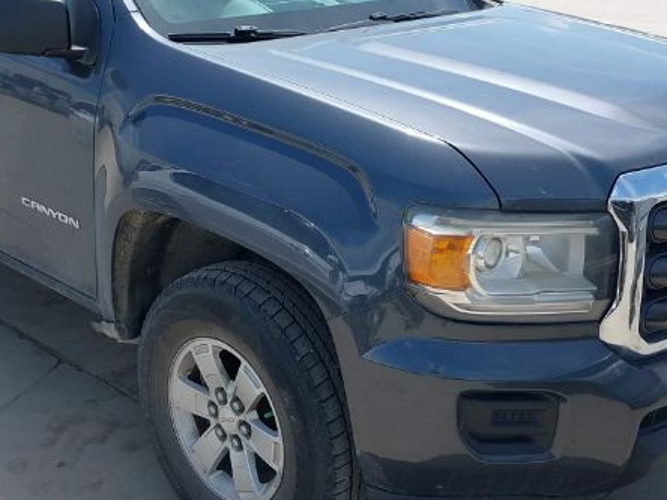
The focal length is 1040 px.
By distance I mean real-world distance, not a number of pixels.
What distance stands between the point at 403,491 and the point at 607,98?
3.63 feet

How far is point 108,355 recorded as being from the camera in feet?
13.4

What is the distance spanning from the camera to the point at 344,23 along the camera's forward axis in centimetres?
329

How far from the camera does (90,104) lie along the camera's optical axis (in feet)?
9.86

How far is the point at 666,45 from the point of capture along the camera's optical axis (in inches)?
133

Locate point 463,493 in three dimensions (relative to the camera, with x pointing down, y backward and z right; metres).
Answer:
(0.55, -2.42, 0.29)

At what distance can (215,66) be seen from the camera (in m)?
2.72

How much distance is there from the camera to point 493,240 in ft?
7.59

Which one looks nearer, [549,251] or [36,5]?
[549,251]

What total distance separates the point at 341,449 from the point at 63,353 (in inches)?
74.6

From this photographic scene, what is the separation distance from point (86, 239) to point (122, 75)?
0.56 metres

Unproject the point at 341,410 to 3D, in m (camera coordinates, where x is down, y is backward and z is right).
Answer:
(0.38, -2.52, 0.02)

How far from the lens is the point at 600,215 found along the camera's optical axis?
2314 mm

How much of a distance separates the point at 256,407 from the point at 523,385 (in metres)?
0.78

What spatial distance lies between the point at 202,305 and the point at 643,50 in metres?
1.59

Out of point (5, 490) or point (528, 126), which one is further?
point (5, 490)

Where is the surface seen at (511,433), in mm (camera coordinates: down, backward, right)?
(404, -2365, 391)

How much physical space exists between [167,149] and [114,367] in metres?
1.49

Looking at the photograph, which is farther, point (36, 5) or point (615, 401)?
point (36, 5)

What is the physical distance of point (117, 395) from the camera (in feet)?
12.4

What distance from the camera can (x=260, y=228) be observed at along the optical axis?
2512mm
